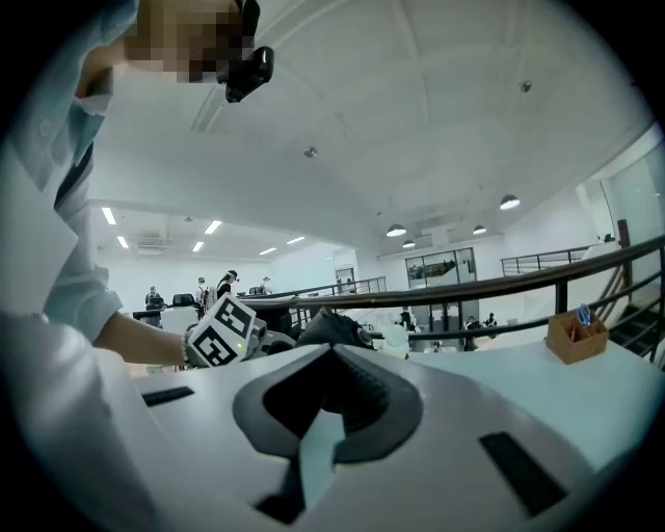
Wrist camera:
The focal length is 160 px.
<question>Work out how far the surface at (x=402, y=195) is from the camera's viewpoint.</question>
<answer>173.6 inches.</answer>
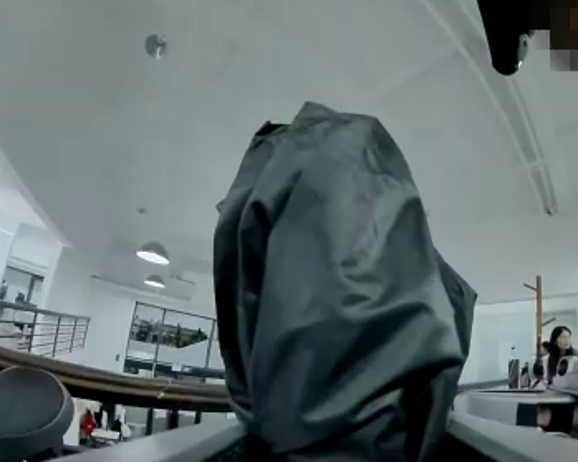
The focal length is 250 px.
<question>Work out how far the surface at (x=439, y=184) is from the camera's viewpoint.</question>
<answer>127.7 inches.</answer>
